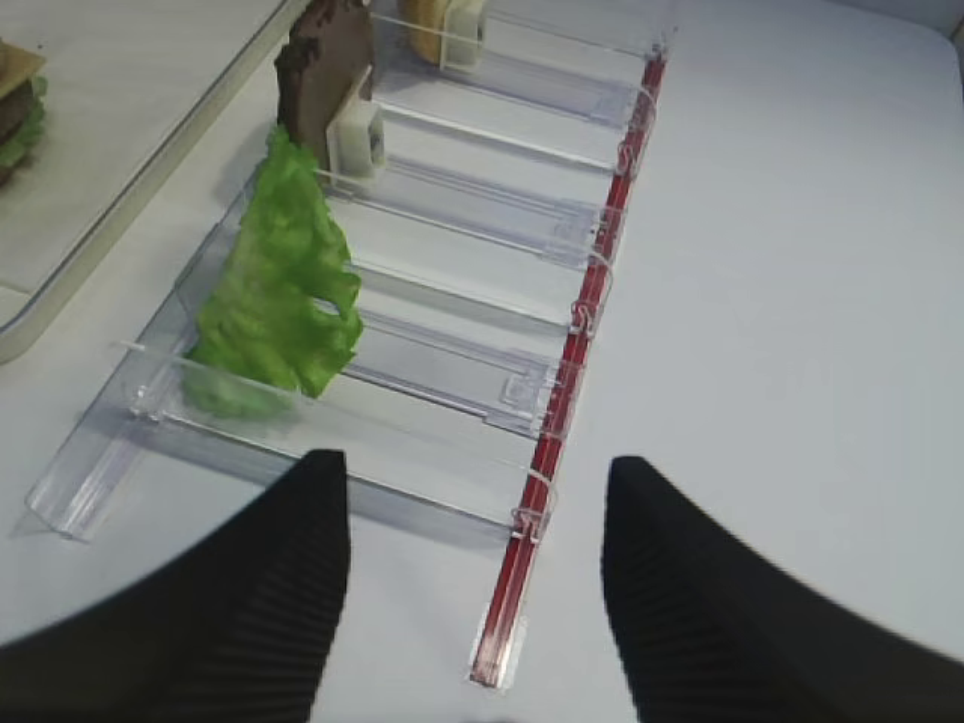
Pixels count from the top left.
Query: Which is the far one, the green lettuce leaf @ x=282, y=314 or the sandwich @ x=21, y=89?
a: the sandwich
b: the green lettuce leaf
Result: a
